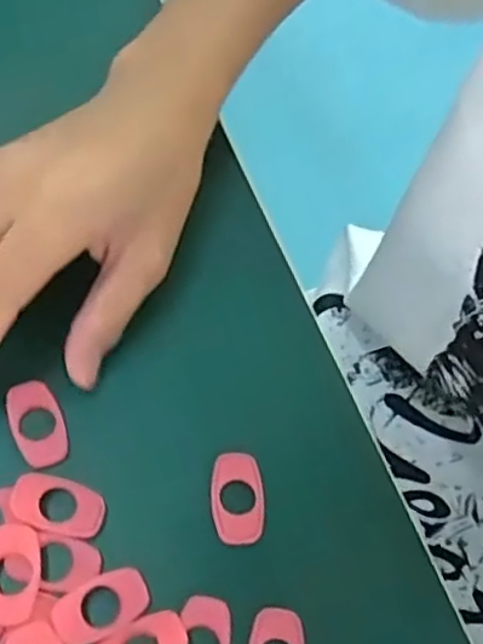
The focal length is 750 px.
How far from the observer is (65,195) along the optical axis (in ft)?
0.81

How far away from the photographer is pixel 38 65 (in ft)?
2.12

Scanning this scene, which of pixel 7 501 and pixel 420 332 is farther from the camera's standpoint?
pixel 420 332

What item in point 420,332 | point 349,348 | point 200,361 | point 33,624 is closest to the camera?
point 33,624

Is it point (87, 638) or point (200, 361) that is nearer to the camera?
point (87, 638)

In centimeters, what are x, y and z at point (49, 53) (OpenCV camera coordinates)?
(-16.4, -22.7, 64.2)

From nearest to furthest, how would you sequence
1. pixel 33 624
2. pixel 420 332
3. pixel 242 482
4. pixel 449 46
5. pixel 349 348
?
pixel 33 624
pixel 242 482
pixel 420 332
pixel 349 348
pixel 449 46

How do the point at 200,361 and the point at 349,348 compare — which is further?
the point at 349,348

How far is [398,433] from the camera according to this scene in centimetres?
42.6

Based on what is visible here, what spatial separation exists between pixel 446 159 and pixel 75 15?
41.6 centimetres

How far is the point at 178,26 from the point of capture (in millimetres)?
312

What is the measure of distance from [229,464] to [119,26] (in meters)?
0.51

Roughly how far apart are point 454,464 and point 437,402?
0.04 m

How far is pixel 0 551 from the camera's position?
24.4 centimetres

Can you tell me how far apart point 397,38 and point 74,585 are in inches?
15.92

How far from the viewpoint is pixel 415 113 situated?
0.53m

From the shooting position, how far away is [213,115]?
0.981 feet

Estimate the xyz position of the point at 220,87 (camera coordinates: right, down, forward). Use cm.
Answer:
(-0.9, -9.3, 30.4)

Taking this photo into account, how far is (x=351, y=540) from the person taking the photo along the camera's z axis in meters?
0.32

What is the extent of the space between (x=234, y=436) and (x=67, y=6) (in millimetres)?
445

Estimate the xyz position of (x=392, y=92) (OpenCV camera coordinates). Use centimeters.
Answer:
(10.1, -15.3, 52.0)

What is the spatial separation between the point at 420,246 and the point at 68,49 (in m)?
0.42

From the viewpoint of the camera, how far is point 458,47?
1.681 feet
